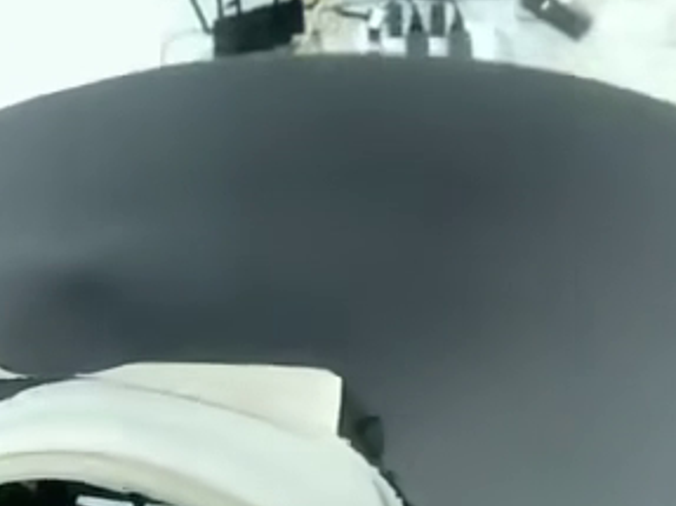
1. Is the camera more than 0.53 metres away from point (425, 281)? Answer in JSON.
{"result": false}
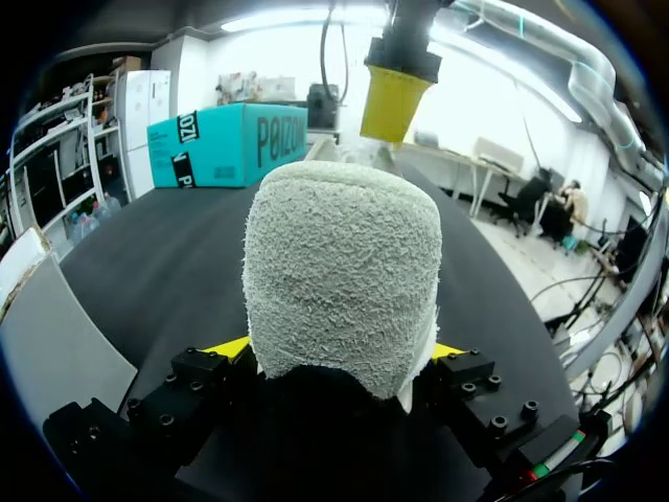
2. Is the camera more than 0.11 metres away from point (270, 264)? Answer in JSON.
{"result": false}
